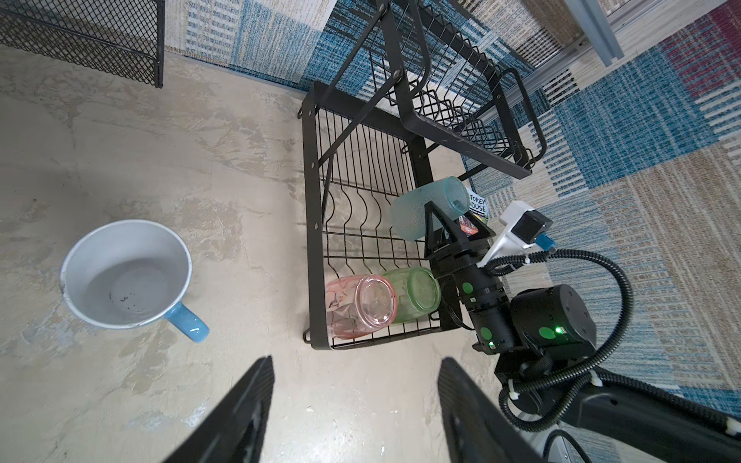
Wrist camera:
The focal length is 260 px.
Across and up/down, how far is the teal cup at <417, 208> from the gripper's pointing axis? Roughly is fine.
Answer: It's 10cm to the right and 8cm down.
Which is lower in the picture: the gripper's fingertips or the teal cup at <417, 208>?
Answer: In the picture, the gripper's fingertips appear lower than the teal cup at <417, 208>.
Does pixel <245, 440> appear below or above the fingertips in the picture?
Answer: Pixel <245, 440> appears below the fingertips in the picture.
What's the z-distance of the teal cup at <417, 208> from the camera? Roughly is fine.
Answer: 43cm, roughly.
